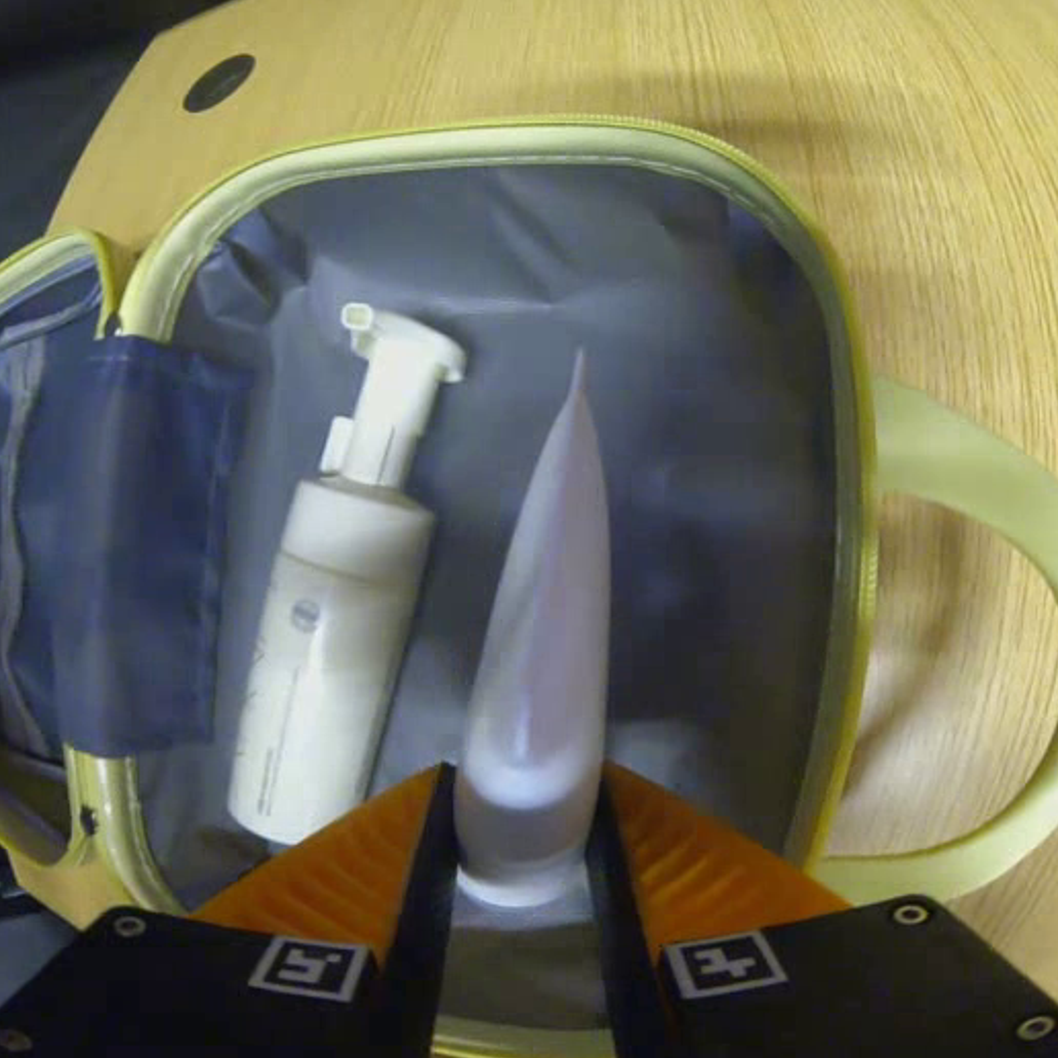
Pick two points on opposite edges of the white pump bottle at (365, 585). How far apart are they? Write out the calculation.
Physical span ≈ 4.5 cm
Edge pixels: (276, 563), (417, 598)
Span in pixels = √((417 - 276)² + (598 - 563)²) = 145 px
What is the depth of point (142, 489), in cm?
18.4
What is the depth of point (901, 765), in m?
0.164
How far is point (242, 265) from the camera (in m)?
0.203
